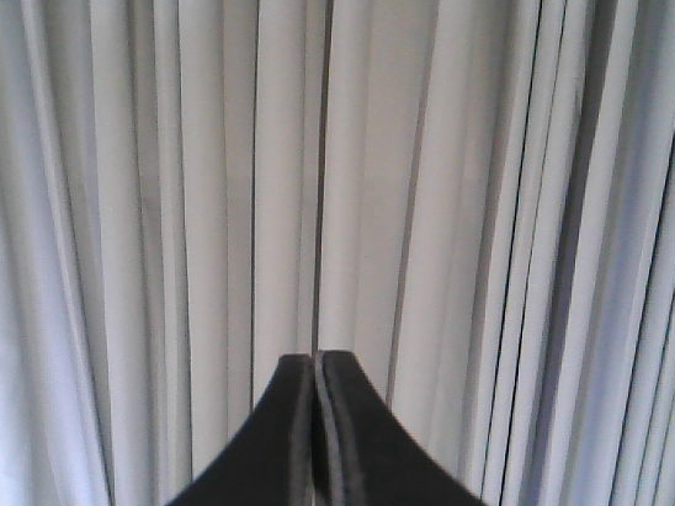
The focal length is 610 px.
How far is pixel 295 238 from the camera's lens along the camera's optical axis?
0.994 m

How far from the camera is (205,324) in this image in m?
0.996

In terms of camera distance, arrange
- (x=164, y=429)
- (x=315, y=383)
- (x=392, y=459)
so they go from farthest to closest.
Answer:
(x=164, y=429), (x=315, y=383), (x=392, y=459)

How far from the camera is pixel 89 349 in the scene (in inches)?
39.77

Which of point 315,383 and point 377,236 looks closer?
point 315,383

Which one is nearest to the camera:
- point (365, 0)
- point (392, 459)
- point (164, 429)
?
point (392, 459)

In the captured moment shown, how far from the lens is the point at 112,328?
991 millimetres

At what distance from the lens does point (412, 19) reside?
912mm

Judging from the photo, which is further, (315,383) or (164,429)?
(164,429)

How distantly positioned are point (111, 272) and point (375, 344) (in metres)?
0.466

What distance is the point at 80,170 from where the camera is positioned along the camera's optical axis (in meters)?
0.932

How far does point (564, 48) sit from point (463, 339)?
0.503 metres

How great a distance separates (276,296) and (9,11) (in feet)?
1.849

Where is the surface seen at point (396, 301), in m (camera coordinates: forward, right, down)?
(1.080, 0.103, 0.085)

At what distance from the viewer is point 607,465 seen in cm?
113.4

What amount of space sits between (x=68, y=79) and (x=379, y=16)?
468 millimetres

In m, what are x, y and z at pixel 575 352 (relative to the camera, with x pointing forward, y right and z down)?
(1.071, 0.408, 0.171)

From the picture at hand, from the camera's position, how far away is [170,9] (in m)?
0.852

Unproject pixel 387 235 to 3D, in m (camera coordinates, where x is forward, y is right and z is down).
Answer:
(1.041, 0.085, -0.029)

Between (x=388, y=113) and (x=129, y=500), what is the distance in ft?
2.695

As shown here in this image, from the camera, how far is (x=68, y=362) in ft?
3.300

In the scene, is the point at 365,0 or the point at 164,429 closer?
the point at 365,0
